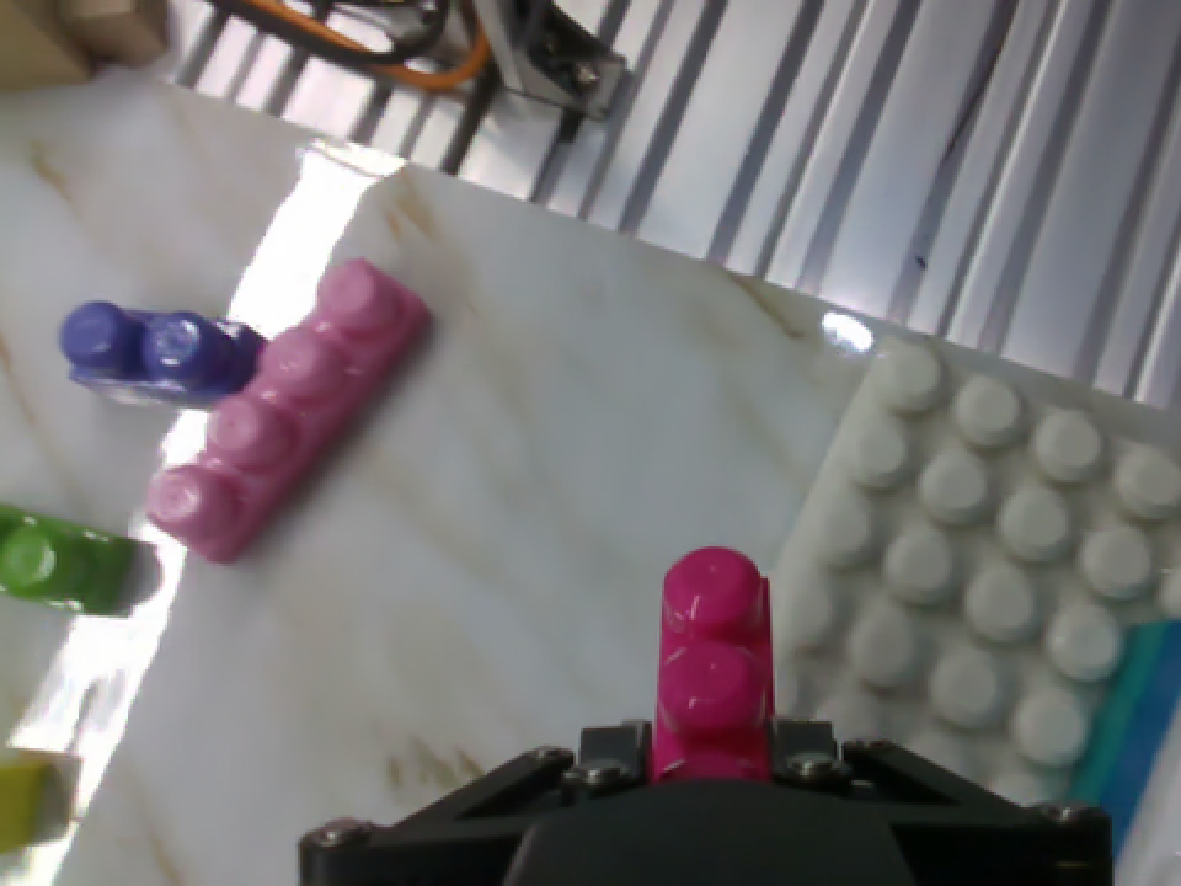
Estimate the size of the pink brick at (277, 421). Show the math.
Physical span ≈ 12.1 cm
Edges: (180, 537), (396, 281)
Span in pixels = √((396 - 180)² + (537 - 281)²) = 335 px
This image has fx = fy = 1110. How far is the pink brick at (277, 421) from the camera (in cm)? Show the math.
Depth = focal length × physical span / span in pixels = 1110 × 12.1 / 335 = 40.1 cm
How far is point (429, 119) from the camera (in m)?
0.474
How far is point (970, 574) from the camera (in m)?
0.403
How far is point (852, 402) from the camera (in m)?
0.447
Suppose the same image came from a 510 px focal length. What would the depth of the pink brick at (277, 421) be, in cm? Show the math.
Depth = focal length × physical span / span in pixels = 510 × 12.1 / 335 = 18.4 cm
